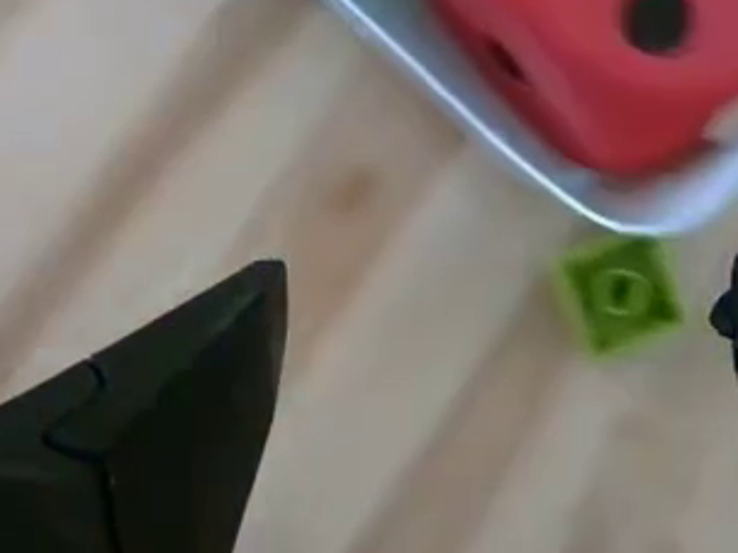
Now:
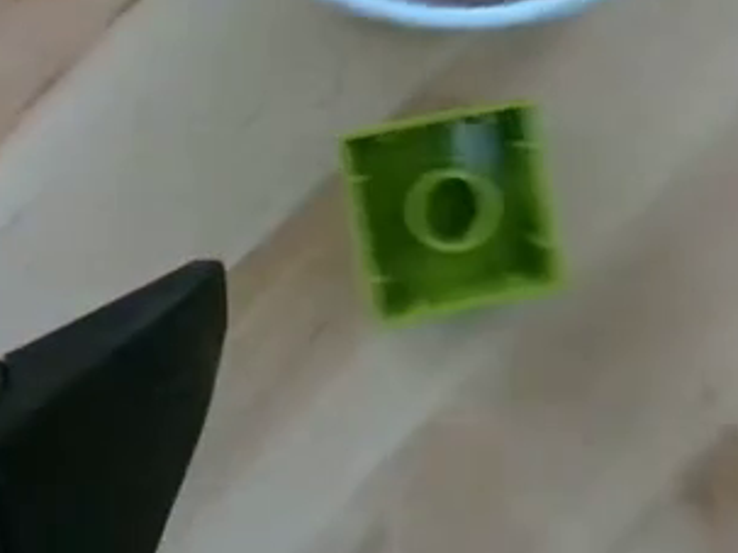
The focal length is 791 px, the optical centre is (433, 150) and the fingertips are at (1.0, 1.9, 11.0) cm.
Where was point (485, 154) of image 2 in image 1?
[634, 262]
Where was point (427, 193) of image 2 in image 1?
[605, 283]
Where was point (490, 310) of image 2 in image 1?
[648, 343]
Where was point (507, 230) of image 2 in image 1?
[649, 297]
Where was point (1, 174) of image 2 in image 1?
[355, 311]
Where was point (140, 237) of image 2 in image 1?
[435, 334]
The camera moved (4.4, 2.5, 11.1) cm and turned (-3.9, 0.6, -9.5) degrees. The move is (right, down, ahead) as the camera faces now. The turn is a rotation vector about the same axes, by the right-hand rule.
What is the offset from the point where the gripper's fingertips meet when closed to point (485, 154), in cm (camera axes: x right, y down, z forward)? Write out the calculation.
Same point in image 1: (634, 262)
Lens distortion: small
With the camera's turn undone = (634, 262) rotated by (3.9, -0.6, 9.5) degrees = (607, 238)
Shift in x = 607 − 485 = 122 px
Pixels from centre = 607 − 433 = 174 px
Depth = (focal length × move right − pixels from centre × move ahead) / shift = (791 × 4.4 − 174 × 11.1) / 122 = (3480.4 − 1931.4) / 122 = 1549 / 122 = 12.7 cm
Right of the camera = (x − centre x) × depth / focal length = (485 − 433) × 12.7 / 791 = 0.8 cm
Down from the camera = (y − centre y) × depth / focal length = (154 − 150) × 12.7 / 791 = 0.1 cm
Offset = (right, down, depth) − fingertips = (0.8, 0.1, 12.7) − (1.0, 1.9, 11.0) = (-0.2, -1.8, 1.7) cm
If I closed now, would that point be between the fingertips? no
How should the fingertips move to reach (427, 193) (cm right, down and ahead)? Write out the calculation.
Same point in image 1: (605, 283)
Lens distortion: small
With the camera's turn undone = (605, 283) rotated by (3.9, -0.6, 9.5) degrees = (575, 254)
Shift in x = 575 − 427 = 148 px
Pixels from centre = 575 − 433 = 142 px
Depth = (focal length × move right − pixels from centre × move ahead) / shift = (791 × 4.4 − 142 × 11.1) / 148 = (3480.4 − 1576.2) / 148 = 1904.2 / 148 = 12.9 cm
Right of the camera = (x − centre x) × depth / focal length = (427 − 433) × 12.9 / 791 = -0.1 cm
Down from the camera = (y − centre y) × depth / focal length = (193 − 150) × 12.9 / 791 = 0.7 cm
Offset = (right, down, depth) − fingertips = (-0.1, 0.7, 12.9) − (1.0, 1.9, 11.0) = (-1.1, -1.2, 1.9) cm
If I closed now, would that point be between the fingertips? no
